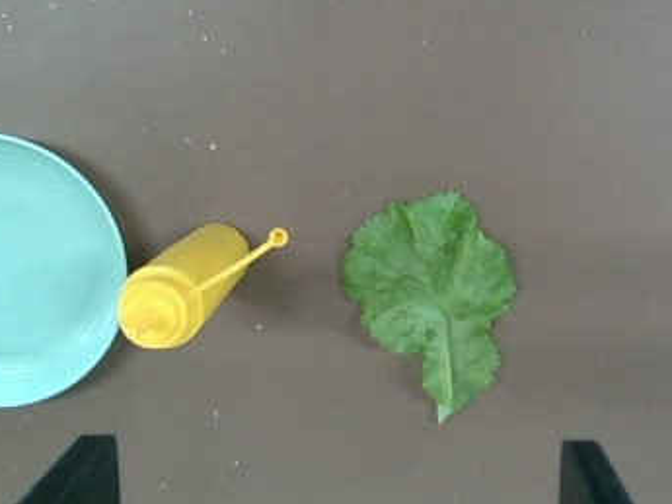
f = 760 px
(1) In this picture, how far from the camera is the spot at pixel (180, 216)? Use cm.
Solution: It's roughly 55.9 cm from the lens.
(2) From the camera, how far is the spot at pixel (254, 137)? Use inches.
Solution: I'd estimate 21.3 in.
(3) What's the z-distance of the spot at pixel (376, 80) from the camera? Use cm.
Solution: Around 52.7 cm.
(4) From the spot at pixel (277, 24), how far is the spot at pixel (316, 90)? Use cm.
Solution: Estimated: 5.4 cm.
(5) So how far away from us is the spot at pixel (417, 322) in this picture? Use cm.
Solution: It's about 54.4 cm away.
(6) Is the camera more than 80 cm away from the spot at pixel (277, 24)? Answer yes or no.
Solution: No.
